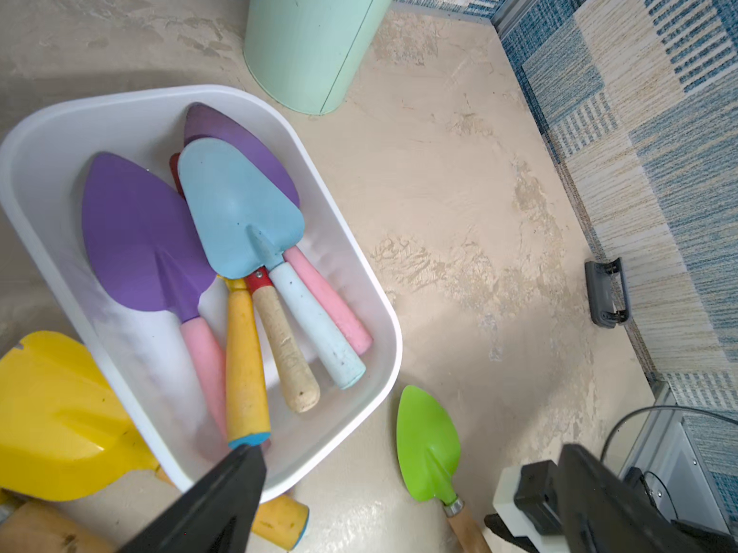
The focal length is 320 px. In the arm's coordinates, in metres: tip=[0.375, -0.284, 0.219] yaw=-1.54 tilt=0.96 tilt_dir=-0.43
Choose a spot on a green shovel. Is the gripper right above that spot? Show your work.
Green shovel: at (425, 430)
Going straight down, the gripper lands at: (280, 426)
Error right in the image ≈ 0.134 m
Error up in the image ≈ -0.009 m
Image right, in the arm's axes = (cos(yaw), sin(yaw)) = (cos(-1.54), sin(-1.54)) = (0.031, -1.000)
Image up, in the arm's axes = (-sin(yaw), cos(yaw)) = (1.000, 0.031)
Move = error right × image right + error up × image up = 0.134 × (0.031, -1.000) + (-0.009) × (1.000, 0.031) = (-0.005, -0.134) m
New position = tip + move = (0.375, -0.284) + (-0.005, -0.134) = (0.370, -0.418) m
Length of the move = √((-0.005)² + (-0.134)²) = 0.134 m
Lined up (within 0.02 m)? 0.134 ≥ 0.02, so no
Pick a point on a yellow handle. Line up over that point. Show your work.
Yellow handle: at (247, 397)
Going straight down, the gripper lands at: (280, 426)
Error right in the image ≈ -0.030 m
Error up in the image ≈ 0.019 m
Image right, in the arm's axes = (cos(yaw), sin(yaw)) = (cos(-1.54), sin(-1.54)) = (0.031, -1.000)
Image up, in the arm's axes = (-sin(yaw), cos(yaw)) = (1.000, 0.031)
Move = error right × image right + error up × image up = -0.030 × (0.031, -1.000) + 0.019 × (1.000, 0.031) = (0.018, 0.031) m
New position = tip + move = (0.375, -0.284) + (0.018, 0.031) = (0.393, -0.253) m
Length of the move = √(0.018² + 0.031²) = 0.036 m
Already lined up (within 0.02 m)? 0.036 ≥ 0.02, so no
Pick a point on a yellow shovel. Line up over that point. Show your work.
Yellow shovel: at (56, 440)
Going straight down, the gripper lands at: (280, 426)
Error right in the image ≈ -0.122 m
Error up in the image ≈ -0.003 m
Image right, in the arm's axes = (cos(yaw), sin(yaw)) = (cos(-1.54), sin(-1.54)) = (0.031, -1.000)
Image up, in the arm's axes = (-sin(yaw), cos(yaw)) = (1.000, 0.031)
Move = error right × image right + error up × image up = -0.122 × (0.031, -1.000) + (-0.003) × (1.000, 0.031) = (-0.007, 0.122) m
New position = tip + move = (0.375, -0.284) + (-0.007, 0.122) = (0.368, -0.162) m
Length of the move = √((-0.007)² + 0.122²) = 0.122 m
Already lined up (within 0.02 m)? 0.122 ≥ 0.02, so no
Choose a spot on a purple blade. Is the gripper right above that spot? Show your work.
Purple blade: at (148, 261)
Going straight down, the gripper lands at: (280, 426)
Error right in the image ≈ -0.103 m
Error up in the image ≈ 0.103 m
Image right, in the arm's axes = (cos(yaw), sin(yaw)) = (cos(-1.54), sin(-1.54)) = (0.031, -1.000)
Image up, in the arm's axes = (-sin(yaw), cos(yaw)) = (1.000, 0.031)
Move = error right × image right + error up × image up = -0.103 × (0.031, -1.000) + 0.103 × (1.000, 0.031) = (0.100, 0.106) m
New position = tip + move = (0.375, -0.284) + (0.100, 0.106) = (0.475, -0.178) m
Length of the move = √(0.100² + 0.106²) = 0.146 m
Lined up (within 0.02 m)? 0.146 ≥ 0.02, so no
